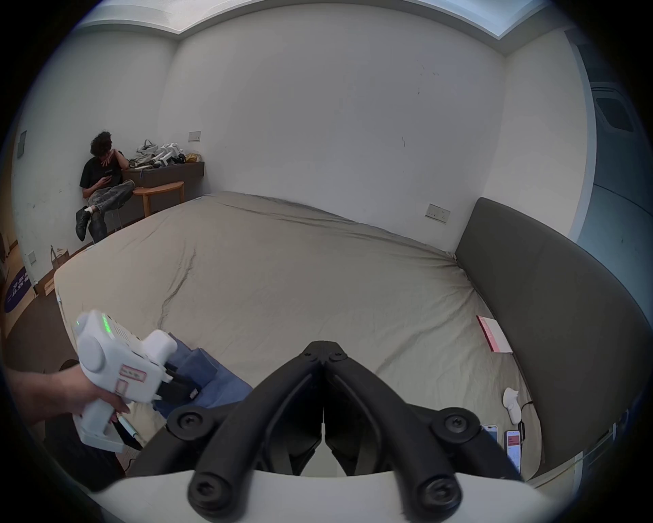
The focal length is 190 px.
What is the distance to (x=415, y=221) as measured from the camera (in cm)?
129.0

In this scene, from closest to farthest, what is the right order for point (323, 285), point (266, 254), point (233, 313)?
point (233, 313) < point (323, 285) < point (266, 254)

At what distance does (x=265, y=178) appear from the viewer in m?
1.38

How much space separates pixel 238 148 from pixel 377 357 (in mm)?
1681

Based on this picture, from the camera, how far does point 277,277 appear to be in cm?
65.9

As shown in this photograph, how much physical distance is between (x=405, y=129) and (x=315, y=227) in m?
0.90

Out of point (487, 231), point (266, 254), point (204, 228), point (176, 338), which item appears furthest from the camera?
point (487, 231)

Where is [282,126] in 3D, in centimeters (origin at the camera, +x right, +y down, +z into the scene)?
(-32.4, -98.9, 116.6)

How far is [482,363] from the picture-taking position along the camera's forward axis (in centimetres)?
45.4

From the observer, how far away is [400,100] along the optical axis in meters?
0.93

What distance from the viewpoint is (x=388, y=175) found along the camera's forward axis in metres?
1.19

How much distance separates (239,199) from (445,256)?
1579 mm

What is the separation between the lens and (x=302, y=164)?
4.195 feet

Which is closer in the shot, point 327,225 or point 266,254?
point 266,254

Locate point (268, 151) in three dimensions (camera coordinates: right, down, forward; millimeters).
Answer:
(-444, -840, 1275)

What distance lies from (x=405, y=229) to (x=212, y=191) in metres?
1.72

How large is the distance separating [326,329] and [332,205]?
1057 millimetres

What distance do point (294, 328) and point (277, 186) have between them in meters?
1.22

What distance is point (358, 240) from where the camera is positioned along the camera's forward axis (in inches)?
43.13

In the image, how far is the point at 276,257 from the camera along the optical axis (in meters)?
0.77

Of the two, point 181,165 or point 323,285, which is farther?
point 181,165

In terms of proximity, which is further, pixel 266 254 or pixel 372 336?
pixel 266 254

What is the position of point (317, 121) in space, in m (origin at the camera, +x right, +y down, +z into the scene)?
(-0.064, -0.975, 1.109)
